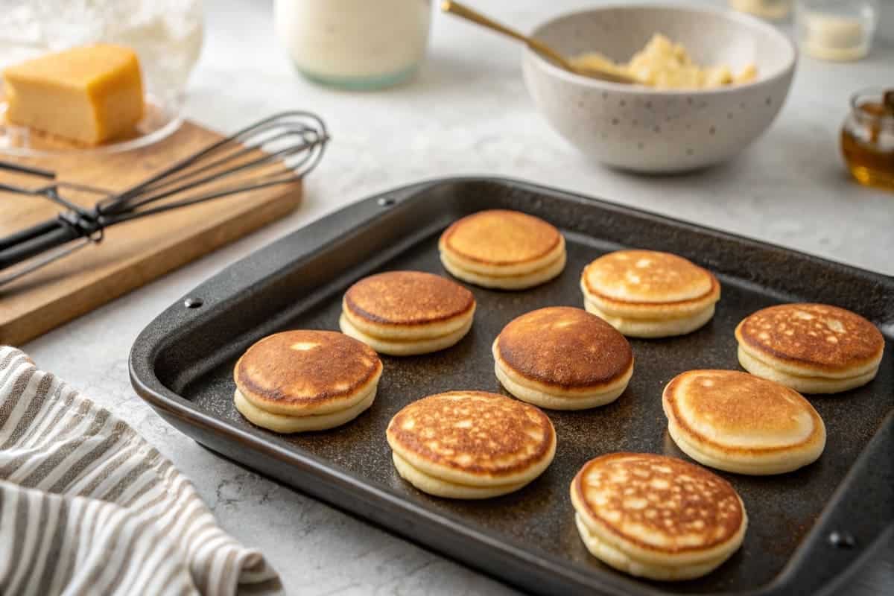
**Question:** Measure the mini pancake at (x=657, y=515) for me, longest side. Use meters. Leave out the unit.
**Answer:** 0.064

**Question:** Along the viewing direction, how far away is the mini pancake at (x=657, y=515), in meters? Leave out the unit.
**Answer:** 0.573

